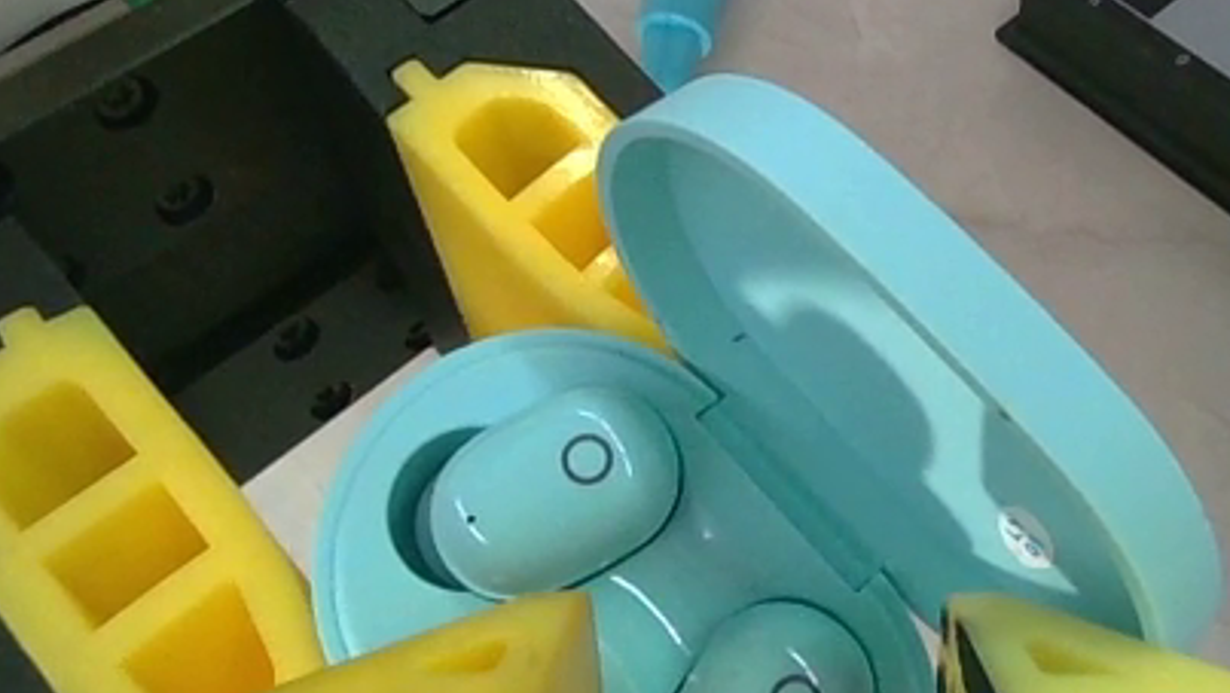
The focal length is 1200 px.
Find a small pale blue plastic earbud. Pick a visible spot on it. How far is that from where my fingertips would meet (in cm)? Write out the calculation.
Where the fingertips would meet: pixel (767, 658), depth ≈ 9.3 cm
Small pale blue plastic earbud: pixel (563, 489), depth ≈ 9.6 cm
Forward = object depth − fingertip depth = 9.6 − 9.3 = 0.3 cm
Right of the fingertips ≈ -1.6 cm
Down from the fingertips ≈ -1.2 cm
Straight-line distance = √(forward² + right² + down²) = √(0.3² + (-1.6)² + (-1.2)²) = 2.0 cm
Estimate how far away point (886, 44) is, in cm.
49.1
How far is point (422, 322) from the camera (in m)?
0.171
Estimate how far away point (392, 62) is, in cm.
12.6
